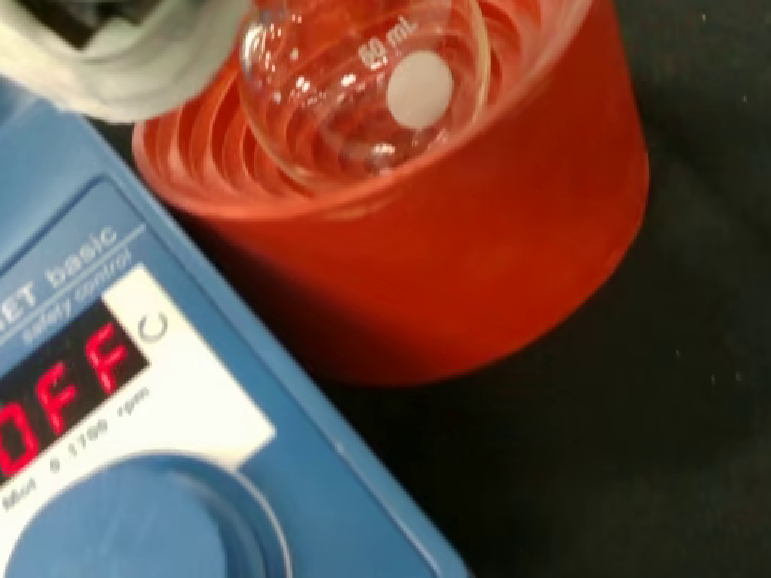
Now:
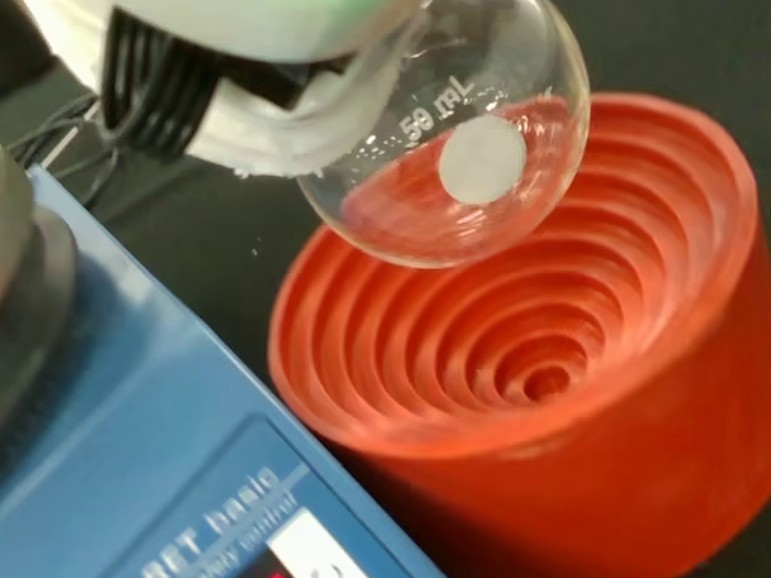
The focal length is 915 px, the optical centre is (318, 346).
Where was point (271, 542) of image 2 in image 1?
[104, 294]
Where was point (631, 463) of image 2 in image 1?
[457, 229]
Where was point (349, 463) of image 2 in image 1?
[194, 231]
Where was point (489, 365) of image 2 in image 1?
hidden
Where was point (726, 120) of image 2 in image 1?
out of view
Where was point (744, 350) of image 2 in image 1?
[576, 123]
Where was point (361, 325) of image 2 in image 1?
[234, 113]
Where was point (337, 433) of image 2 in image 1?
[183, 200]
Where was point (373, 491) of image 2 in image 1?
[220, 262]
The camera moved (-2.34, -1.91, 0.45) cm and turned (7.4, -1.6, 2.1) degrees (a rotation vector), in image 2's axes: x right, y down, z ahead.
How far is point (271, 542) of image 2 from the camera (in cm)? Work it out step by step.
In image 1: (104, 294)
Lens distortion: small
With the camera's turn undone = (104, 294) rotated by (-7.4, 1.6, -2.1) degrees = (131, 420)
Parallax in x = 131 - 271 = -140 px
Pixels from centre = 131 - 318 = -187 px
Depth = (focal length * move right - pixels from centre * move ahead) / parallax = (915 * (-2.34) - (-187) * 0.45) / (-140) = (-2141.1 - (-84.15)) / (-140) = -2056.95 / (-140) = 14.7 cm
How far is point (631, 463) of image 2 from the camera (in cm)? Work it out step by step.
In image 1: (457, 229)
Lens distortion: small
With the camera's turn undone = (457, 229) rotated by (-7.4, 1.6, -2.1) degrees = (480, 342)
Parallax in x = 480 - 631 = -151 px
Pixels from centre = 480 - 318 = 162 px
Depth = (focal length * move right - pixels from centre * move ahead) / parallax = (915 * (-2.34) - 162 * 0.45) / (-151) = (-2141.1 - 72.9) / (-151) = -2214 / (-151) = 14.7 cm
